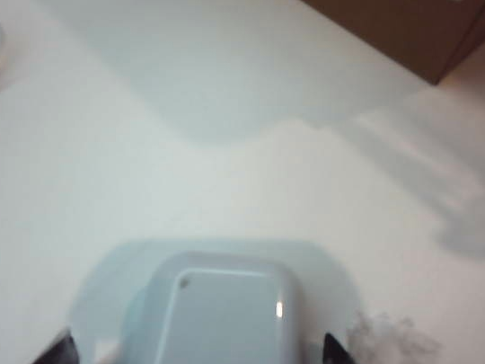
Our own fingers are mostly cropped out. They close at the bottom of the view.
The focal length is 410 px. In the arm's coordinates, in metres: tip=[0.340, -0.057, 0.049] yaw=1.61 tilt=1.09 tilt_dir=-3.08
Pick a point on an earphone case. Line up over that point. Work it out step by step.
Earphone case: pixel (217, 333)
Going straight down, the gripper lands at: (199, 350)
Offset right in the image ≈ 0.004 m
Offset up in the image ≈ 0.004 m
Image right, in the arm's axes = (cos(yaw), sin(yaw)) = (cos(1.61), sin(1.61)) = (-0.039, 0.999)
Image up, in the arm's axes = (-sin(yaw), cos(yaw)) = (-0.999, -0.039)
Move = offset right * image right + offset up * image up = 0.004 * (-0.039, 0.999) + 0.004 * (-0.999, -0.039) = (-0.004, 0.004) m
Target = tip + move = (0.340, -0.057) + (-0.004, 0.004) = (0.336, -0.053) m
Distance to move = sqrt((-0.004)^2 + 0.004^2) = 0.006 m
Lined up to begin with (within 0.02 m)? 0.006 < 0.02, so yes
